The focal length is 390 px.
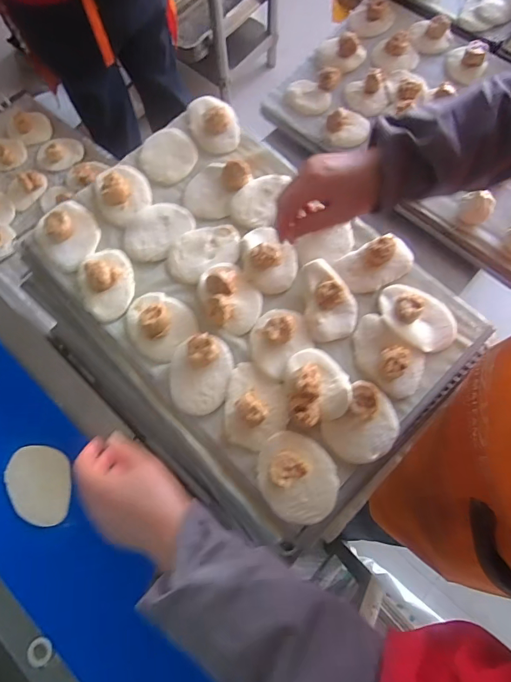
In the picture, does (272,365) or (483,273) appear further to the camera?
(483,273)

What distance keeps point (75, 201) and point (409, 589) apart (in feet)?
4.493

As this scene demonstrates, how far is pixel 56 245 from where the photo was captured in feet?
1.959

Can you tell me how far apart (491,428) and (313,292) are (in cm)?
28.2

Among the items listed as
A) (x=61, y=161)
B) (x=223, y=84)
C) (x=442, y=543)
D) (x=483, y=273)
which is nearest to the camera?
(x=442, y=543)

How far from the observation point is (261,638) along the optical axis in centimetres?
28.5

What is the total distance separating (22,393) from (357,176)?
577 mm

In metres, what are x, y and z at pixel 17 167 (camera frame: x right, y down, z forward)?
(-0.574, -0.419, 0.949)

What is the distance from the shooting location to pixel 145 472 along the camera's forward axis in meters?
0.381

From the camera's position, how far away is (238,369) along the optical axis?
1.753ft

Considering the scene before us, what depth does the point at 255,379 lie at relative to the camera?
0.529 meters

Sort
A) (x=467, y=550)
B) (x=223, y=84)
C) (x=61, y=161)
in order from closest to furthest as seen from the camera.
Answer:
1. (x=467, y=550)
2. (x=61, y=161)
3. (x=223, y=84)

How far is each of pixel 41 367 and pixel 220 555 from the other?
46.4 cm

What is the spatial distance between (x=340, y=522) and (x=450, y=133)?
0.451 m

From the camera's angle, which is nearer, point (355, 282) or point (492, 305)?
point (355, 282)

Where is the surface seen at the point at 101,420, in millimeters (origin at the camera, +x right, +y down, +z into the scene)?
(-239, 124, 610)

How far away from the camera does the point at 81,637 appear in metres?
0.541

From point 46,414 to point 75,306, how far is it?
177 millimetres

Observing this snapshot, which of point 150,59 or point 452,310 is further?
point 150,59

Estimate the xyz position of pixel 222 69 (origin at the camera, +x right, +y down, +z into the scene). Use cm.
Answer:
(-13.9, -115.0, 166.9)

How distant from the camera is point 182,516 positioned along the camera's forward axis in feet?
1.163

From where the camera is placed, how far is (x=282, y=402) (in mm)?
519

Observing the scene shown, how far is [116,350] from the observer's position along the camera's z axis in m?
0.561
